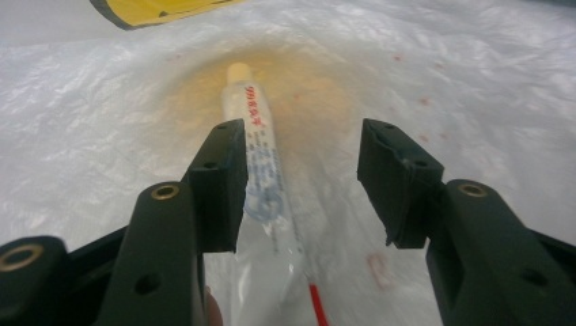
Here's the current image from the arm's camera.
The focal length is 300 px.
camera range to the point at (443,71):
182 mm
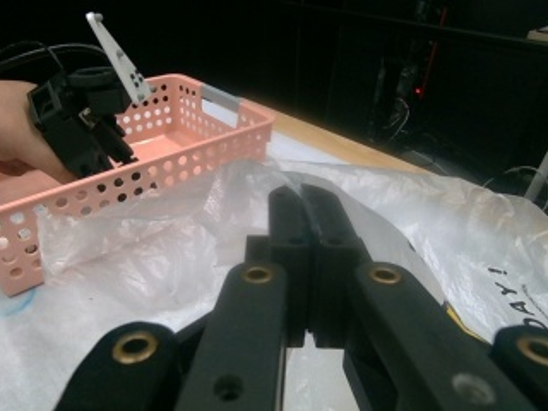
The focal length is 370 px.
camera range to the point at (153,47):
1093 mm
